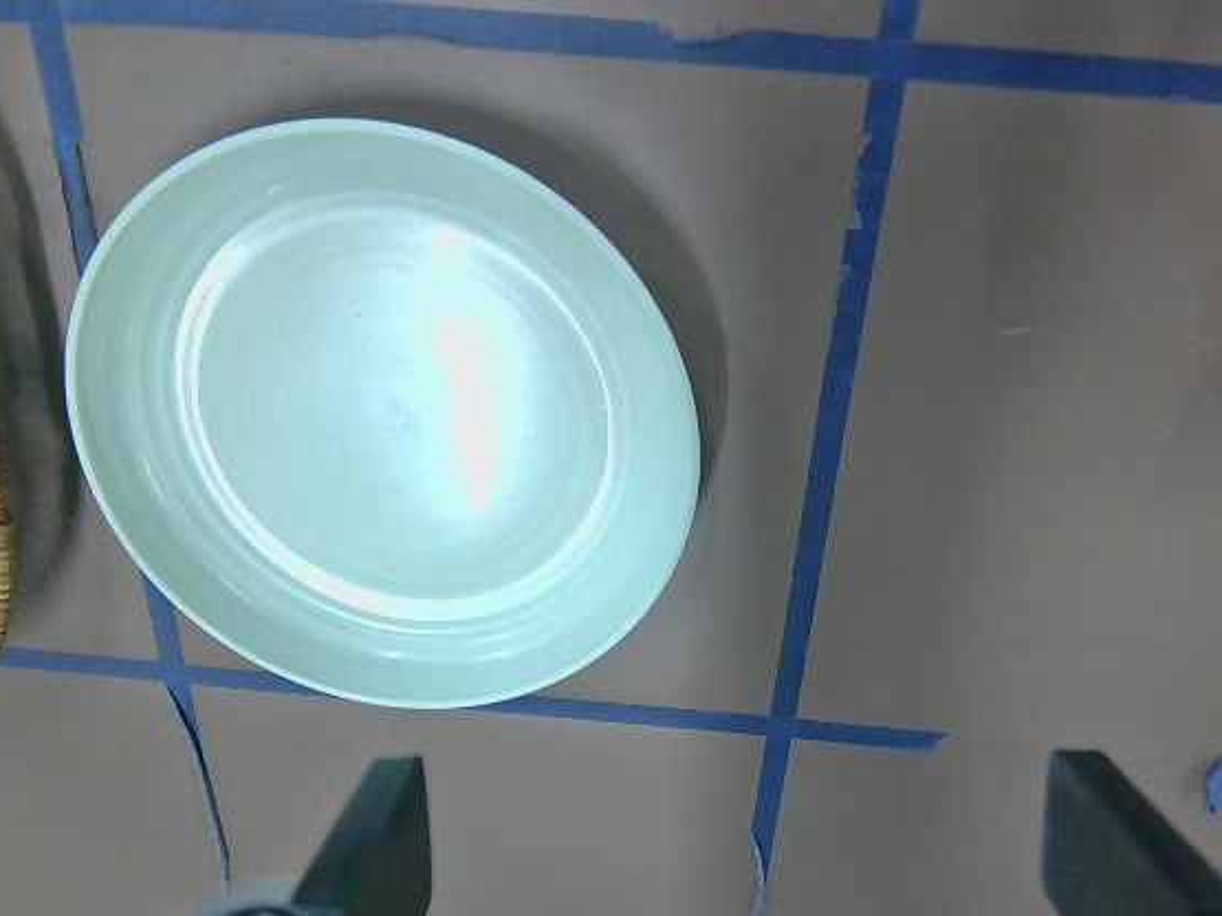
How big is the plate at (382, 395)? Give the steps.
Physical span ~ 19.2 cm
Edges: (128, 204), (636, 620)
Span in the image = sqrt((636 - 128)**2 + (620 - 204)**2) = 657 px
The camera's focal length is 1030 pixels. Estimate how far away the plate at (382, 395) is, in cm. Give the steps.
Distance = focal length * physical span / span in the image = 1030 * 19.2 / 657 = 30.1 cm
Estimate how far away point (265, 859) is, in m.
0.447
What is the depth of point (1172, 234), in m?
0.296
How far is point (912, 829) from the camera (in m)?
0.416
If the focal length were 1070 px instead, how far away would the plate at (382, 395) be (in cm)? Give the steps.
Distance = focal length * physical span / span in the image = 1070 * 19.2 / 657 = 31.3 cm
